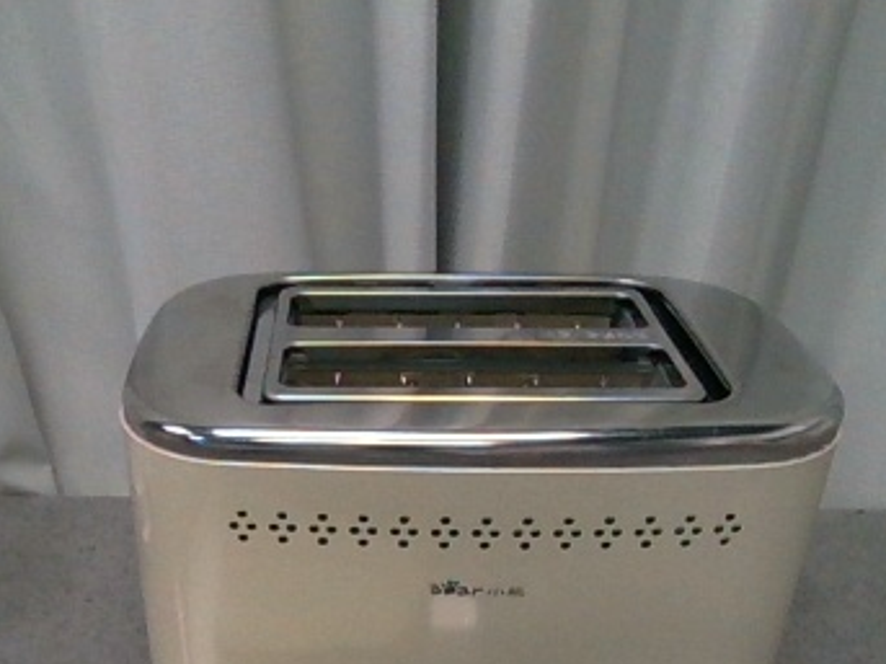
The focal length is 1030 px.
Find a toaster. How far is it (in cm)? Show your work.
Pixel: (473, 525)
Edges: (138, 541), (807, 541)
Size in the image = 807 - 138 = 669 px
Real size ~ 22.7 cm
Distance = focal length * real size / size in the image = 1030 * 22.7 / 669 = 34.9 cm
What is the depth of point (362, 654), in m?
0.363
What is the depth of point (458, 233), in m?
0.546
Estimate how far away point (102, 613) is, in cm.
53.3
